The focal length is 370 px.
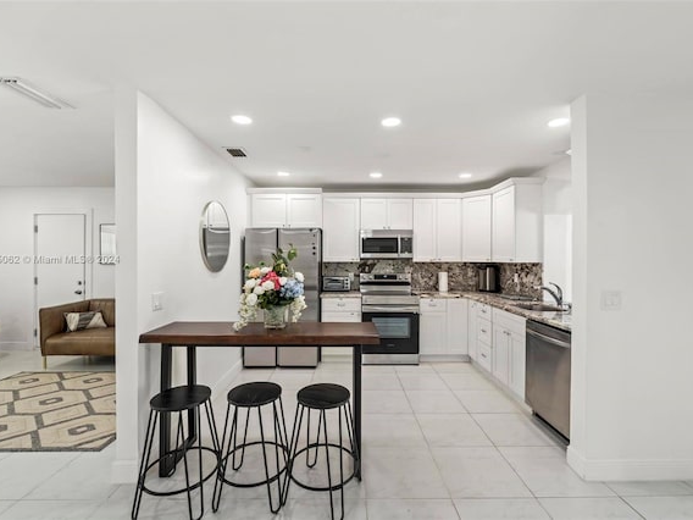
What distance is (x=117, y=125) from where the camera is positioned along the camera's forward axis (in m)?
2.39

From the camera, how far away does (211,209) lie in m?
3.70

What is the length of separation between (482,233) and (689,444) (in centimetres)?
313

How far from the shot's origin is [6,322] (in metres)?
5.87

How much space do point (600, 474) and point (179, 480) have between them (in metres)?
2.74

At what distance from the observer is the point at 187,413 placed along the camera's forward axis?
296 centimetres

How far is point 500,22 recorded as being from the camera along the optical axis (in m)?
1.67

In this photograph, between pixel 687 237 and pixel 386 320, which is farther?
pixel 386 320

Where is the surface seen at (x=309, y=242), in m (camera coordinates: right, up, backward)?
(-0.48, 0.23, -4.89)

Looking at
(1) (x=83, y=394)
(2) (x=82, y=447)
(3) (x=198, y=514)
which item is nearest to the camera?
(3) (x=198, y=514)

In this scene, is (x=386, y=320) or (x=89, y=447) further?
(x=386, y=320)

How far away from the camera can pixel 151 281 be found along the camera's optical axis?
2.58 m

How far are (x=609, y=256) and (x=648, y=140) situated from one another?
2.63 ft

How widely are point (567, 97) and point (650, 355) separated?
1.79 m

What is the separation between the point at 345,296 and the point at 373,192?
1663 millimetres

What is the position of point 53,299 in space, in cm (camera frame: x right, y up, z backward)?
(-457, -62, -591)

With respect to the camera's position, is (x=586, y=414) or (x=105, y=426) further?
(x=105, y=426)

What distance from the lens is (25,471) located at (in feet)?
8.44

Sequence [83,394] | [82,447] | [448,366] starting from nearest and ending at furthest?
1. [82,447]
2. [83,394]
3. [448,366]

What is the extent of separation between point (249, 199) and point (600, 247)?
13.6 ft

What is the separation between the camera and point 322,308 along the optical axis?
16.6 feet

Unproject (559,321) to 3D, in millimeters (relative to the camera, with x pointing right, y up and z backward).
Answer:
(1646, -476, -2852)

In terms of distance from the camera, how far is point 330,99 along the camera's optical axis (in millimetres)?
2542
